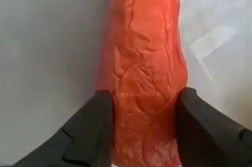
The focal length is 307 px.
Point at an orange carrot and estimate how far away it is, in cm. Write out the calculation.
Pixel: (143, 33)
Edges: (108, 22), (178, 28)
Size in pixels = sqrt((178 - 108)**2 + (28 - 22)**2) = 70 px
Physical size ~ 2.3 cm
Distance from the camera = focal length * physical size / size in pixels = 307 * 2.3 / 70 = 10.1 cm
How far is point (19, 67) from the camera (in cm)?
12.0
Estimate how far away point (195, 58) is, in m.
0.131
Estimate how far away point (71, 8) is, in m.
0.119
